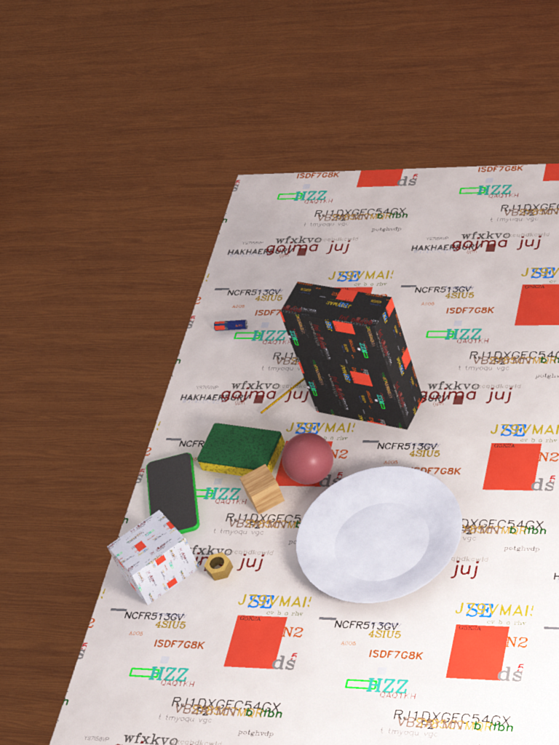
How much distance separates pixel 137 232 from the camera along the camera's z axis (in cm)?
427.1

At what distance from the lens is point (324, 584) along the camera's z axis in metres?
2.646

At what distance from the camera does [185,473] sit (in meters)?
2.855

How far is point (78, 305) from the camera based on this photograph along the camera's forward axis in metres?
4.166

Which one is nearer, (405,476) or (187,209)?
(405,476)

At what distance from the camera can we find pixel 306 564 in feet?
8.775

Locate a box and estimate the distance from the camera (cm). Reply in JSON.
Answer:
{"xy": [352, 354], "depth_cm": 273.0}

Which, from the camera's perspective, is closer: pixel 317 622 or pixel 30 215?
pixel 317 622

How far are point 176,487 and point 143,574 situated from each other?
0.193m

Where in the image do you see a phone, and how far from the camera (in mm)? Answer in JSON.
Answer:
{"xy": [174, 491], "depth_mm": 2838}

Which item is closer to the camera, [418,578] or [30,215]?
[418,578]

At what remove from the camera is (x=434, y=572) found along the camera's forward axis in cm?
261.0

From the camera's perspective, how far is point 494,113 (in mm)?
4233

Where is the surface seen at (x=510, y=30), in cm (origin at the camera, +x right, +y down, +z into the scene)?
(50.8, -75.1, 440.0)

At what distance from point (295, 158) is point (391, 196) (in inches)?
46.39

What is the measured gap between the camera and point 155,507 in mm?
2827

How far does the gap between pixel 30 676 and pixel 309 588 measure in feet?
3.383

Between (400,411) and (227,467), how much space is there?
0.259 metres

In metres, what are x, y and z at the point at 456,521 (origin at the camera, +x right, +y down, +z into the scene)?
(0.235, 0.198, 2.659)
